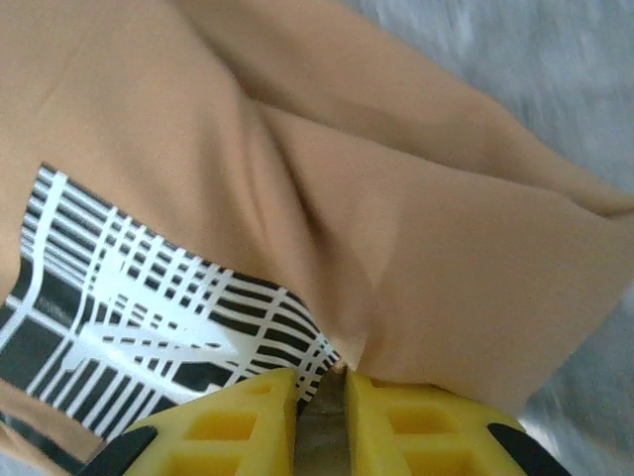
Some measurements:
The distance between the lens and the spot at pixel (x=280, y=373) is 0.086m.
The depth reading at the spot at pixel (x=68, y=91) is 0.099m.
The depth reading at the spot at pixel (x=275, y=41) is 0.089m.
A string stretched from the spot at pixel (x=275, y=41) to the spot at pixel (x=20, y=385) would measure 0.110m.
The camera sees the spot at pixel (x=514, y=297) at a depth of 0.079m.
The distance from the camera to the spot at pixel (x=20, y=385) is 0.101m.
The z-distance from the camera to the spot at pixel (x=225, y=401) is 0.074m.
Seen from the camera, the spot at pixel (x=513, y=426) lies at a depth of 0.063m.
